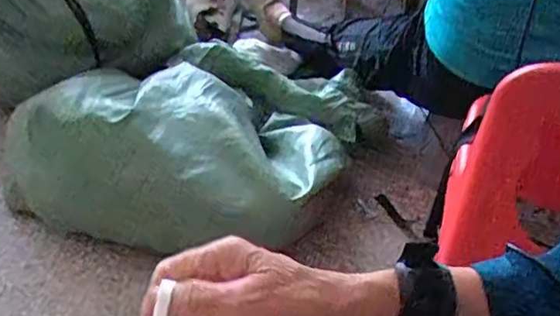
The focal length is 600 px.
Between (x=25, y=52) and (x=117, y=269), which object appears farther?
(x=25, y=52)

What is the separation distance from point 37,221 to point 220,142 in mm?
438

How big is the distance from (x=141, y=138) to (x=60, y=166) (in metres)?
0.204

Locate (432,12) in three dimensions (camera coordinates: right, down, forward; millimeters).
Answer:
(278, -265, 1078)

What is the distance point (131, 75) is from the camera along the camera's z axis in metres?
1.316

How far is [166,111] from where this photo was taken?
3.668 feet

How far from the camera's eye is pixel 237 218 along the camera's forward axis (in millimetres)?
1097

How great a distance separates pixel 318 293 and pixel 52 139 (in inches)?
35.84

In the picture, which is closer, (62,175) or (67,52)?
(62,175)

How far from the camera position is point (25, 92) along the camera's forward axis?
1412mm

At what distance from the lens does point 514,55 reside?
1.184 m

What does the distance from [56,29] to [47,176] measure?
319 mm

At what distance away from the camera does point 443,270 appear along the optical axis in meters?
0.365

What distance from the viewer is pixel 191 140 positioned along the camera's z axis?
1098mm

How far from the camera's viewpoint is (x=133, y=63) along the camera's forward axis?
1.319 metres

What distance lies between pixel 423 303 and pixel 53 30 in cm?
113.8

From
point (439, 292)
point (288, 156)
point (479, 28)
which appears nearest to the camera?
point (439, 292)

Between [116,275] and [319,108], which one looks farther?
[319,108]

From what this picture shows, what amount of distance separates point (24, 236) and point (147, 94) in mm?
392

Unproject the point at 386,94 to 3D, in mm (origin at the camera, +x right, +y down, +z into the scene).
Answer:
(243, -144, 1357)

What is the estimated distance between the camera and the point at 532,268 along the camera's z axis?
14.62 inches

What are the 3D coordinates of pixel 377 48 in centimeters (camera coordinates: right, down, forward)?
(21.8, -24.6, 133.8)

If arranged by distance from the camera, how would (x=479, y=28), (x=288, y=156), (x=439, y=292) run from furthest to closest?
(x=288, y=156) → (x=479, y=28) → (x=439, y=292)
